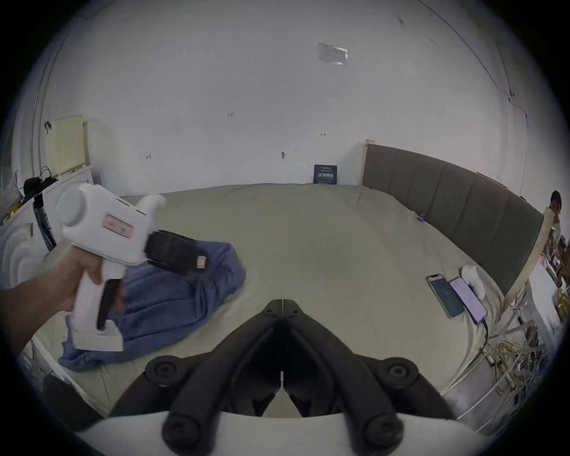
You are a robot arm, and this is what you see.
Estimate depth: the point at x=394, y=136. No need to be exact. 104 centimetres, roughly.
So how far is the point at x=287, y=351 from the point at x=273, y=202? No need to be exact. That's roughly 69 centimetres.
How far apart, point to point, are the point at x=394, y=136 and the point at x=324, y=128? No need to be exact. It's about 61 centimetres.
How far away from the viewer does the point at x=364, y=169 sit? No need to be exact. About 106 centimetres from the camera.
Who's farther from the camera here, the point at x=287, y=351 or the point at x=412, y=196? Farther: the point at x=412, y=196
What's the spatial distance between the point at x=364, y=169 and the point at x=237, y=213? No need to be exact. 92 centimetres or so.
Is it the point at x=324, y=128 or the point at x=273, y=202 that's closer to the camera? I'd say the point at x=273, y=202.
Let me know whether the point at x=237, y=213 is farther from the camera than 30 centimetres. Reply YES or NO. YES
